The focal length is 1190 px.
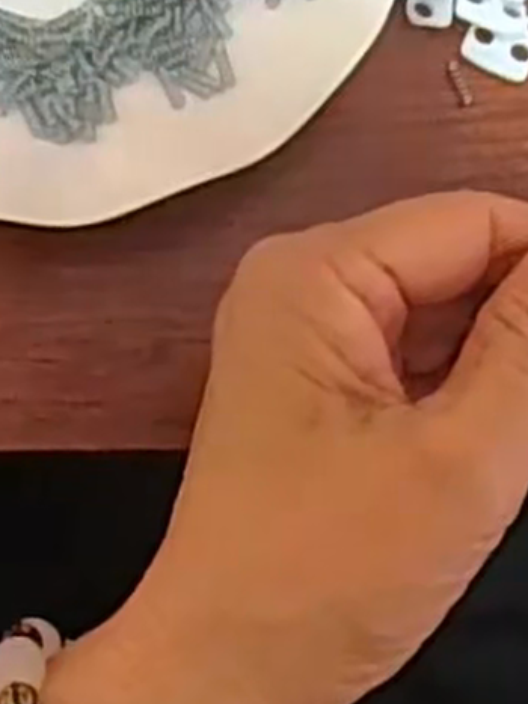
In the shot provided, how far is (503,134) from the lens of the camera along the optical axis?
30.9 centimetres

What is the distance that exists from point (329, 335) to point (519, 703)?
0.784 ft

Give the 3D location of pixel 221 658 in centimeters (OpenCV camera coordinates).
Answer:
(-0.7, 5.1, 20.2)

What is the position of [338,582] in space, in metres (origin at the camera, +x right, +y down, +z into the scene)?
(0.012, 0.037, 0.199)

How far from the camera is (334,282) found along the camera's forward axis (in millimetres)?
220

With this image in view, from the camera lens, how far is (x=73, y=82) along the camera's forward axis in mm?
282

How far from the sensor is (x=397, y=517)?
0.646 ft

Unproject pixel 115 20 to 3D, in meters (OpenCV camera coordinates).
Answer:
(-0.037, -0.082, 0.288)

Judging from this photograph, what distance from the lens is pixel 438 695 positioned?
41.6cm

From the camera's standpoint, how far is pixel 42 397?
0.280 m

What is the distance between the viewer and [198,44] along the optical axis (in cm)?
28.7

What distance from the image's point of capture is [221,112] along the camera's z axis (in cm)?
28.0

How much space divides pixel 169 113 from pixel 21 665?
13.1 centimetres

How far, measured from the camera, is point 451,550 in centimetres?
20.2
